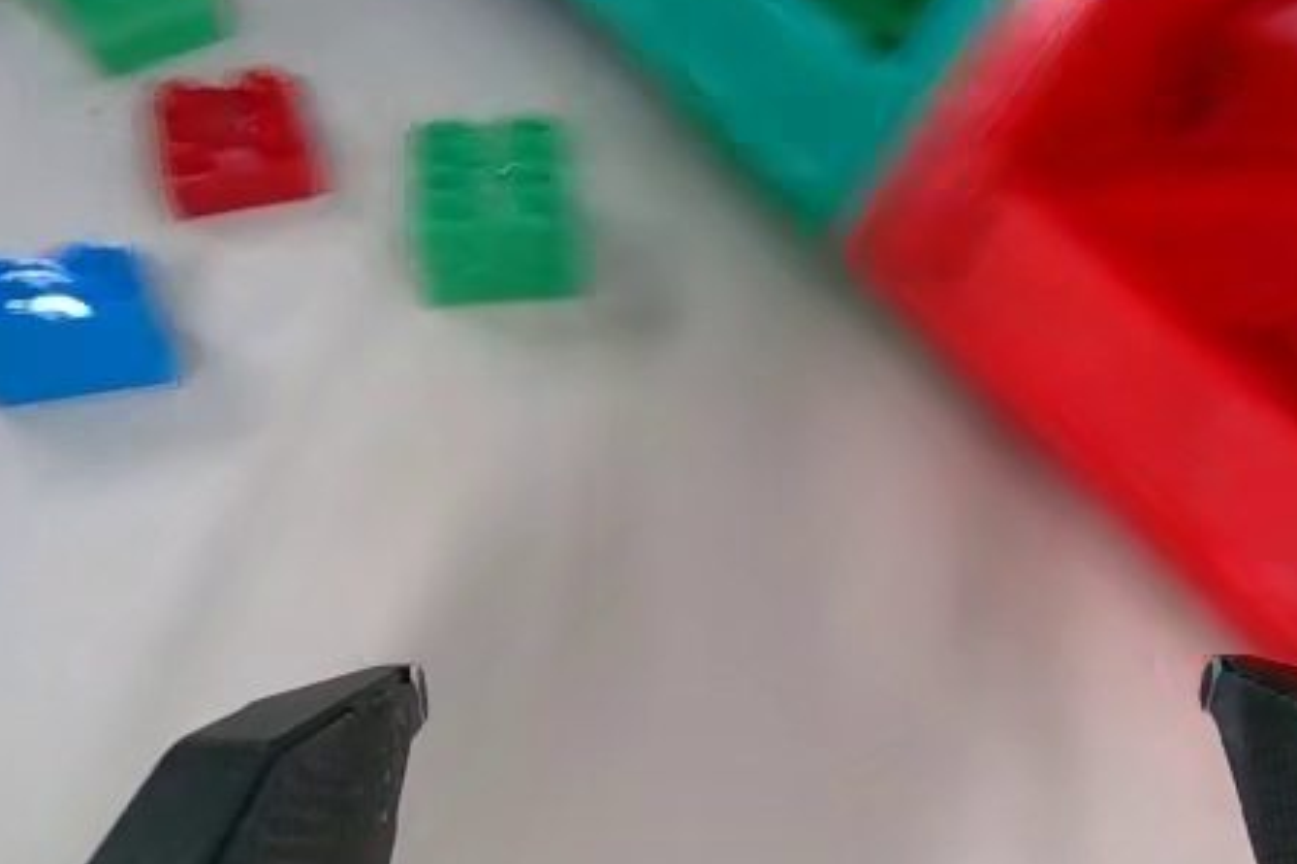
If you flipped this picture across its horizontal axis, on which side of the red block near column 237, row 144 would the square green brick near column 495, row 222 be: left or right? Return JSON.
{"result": "right"}
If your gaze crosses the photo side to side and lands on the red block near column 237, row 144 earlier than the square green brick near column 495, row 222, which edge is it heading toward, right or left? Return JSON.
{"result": "right"}
